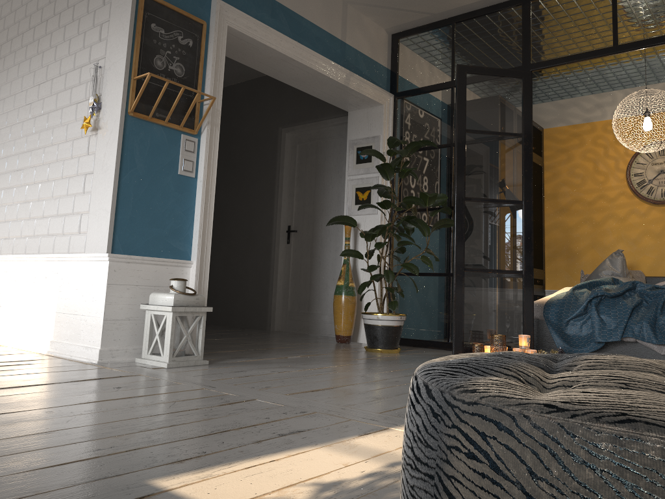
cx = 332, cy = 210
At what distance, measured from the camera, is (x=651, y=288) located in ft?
15.1

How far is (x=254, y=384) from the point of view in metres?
2.64

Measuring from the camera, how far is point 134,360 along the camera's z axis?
3.25m

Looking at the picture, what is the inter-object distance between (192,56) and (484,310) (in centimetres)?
282

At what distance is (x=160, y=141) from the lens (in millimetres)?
3507

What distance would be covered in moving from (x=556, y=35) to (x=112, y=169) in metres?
3.57

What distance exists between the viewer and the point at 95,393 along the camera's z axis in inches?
89.3

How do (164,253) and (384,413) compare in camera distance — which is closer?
(384,413)

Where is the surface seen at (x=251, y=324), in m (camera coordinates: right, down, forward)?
(-0.91, 1.29, 6.48)

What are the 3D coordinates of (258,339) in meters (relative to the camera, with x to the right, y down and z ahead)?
(-0.66, 1.15, 5.12)

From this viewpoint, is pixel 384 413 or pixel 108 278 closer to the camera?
pixel 384 413

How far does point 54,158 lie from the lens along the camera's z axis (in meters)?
3.72

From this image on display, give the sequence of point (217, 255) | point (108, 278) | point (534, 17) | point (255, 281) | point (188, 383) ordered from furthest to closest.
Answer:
point (217, 255) > point (255, 281) > point (534, 17) > point (108, 278) > point (188, 383)

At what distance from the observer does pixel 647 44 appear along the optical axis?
4.21 m

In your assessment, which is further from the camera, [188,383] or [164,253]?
[164,253]

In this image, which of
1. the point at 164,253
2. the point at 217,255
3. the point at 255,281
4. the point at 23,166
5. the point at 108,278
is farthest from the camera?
the point at 217,255

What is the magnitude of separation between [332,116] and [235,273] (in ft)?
7.13

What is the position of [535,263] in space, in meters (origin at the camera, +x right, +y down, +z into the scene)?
(2.40, 0.63, 6.80)

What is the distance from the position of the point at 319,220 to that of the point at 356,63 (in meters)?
1.81

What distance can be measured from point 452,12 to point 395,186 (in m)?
1.66

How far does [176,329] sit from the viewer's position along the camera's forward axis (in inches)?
124

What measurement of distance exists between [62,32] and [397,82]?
2983 mm

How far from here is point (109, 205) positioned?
323 centimetres
